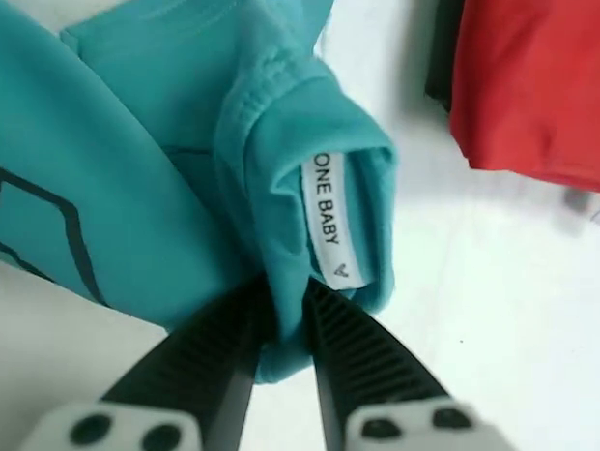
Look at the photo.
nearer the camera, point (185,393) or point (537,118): point (185,393)
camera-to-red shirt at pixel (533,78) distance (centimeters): 14.9
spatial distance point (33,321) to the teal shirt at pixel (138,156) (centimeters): 11.7
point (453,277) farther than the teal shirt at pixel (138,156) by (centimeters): 7.0
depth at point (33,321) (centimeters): 20.0
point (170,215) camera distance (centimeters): 13.4
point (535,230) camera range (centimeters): 20.1
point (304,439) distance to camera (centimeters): 21.0
